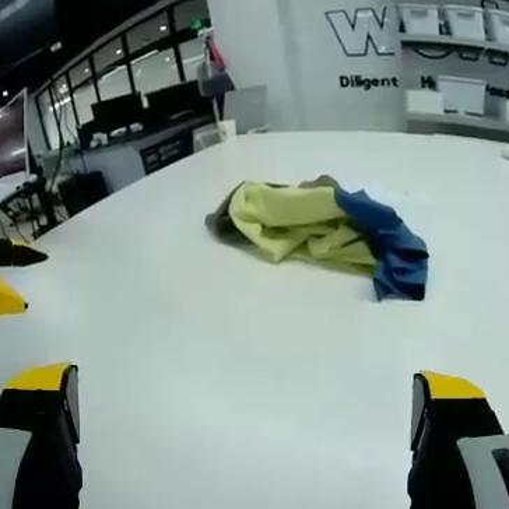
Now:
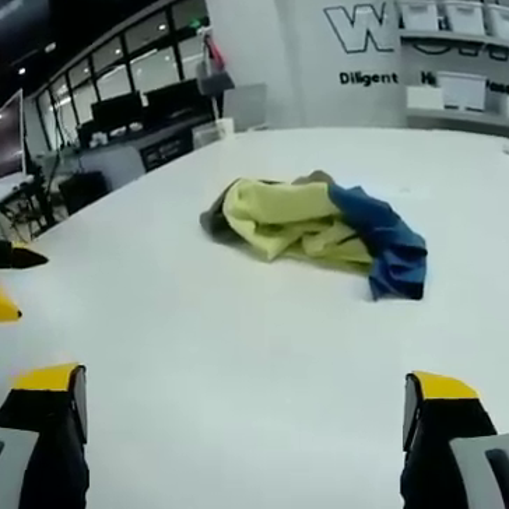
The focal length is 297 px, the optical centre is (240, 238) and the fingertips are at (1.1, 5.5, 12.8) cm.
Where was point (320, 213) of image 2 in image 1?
[327, 216]
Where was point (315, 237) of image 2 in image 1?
[320, 239]
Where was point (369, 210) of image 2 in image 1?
[374, 214]
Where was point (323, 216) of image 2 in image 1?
[330, 219]
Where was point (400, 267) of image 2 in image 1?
[403, 269]
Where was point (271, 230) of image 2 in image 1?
[277, 232]
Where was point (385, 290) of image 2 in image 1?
[388, 291]
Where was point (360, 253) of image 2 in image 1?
[364, 256]
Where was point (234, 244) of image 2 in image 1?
[240, 245]
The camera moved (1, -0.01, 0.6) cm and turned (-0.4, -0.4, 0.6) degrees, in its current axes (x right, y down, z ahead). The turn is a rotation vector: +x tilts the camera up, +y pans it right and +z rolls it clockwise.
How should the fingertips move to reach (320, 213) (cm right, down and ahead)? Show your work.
Match in image 1: (327, 216)
Lens distortion: small
Corrected for the turn = (327, 216) rotated by (0.4, 0.4, -0.6) degrees = (329, 213)
Shift in x = 329 − 320 = 9 px, too small to triangulate
Depth by eye ≈ 30.1 cm
Right of the camera ≈ 8.4 cm
Down from the camera ≈ -2.6 cm
From the fingertips = (right, down, depth) − fingertips = (8.4, -2.6, 30.1) − (1.1, 5.5, 12.8) = (7.3, -8.1, 17.3) cm
If I closed now, would that point be between the fingertips? no
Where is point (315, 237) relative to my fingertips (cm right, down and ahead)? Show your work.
Match in image 1: (320, 239)
Lens distortion: small
Corrected for the turn = (320, 239) rotated by (0.4, 0.4, -0.6) degrees = (322, 236)
Shift in x = 322 − 315 = 7 px, too small to triangulate
Depth by eye ≈ 32.2 cm
Right of the camera ≈ 8.3 cm
Down from the camera ≈ -0.2 cm
From the fingertips = (right, down, depth) − fingertips = (8.3, -0.2, 32.2) − (1.1, 5.5, 12.8) = (7.2, -5.7, 19.4) cm
If I closed now, would that point be between the fingertips? no
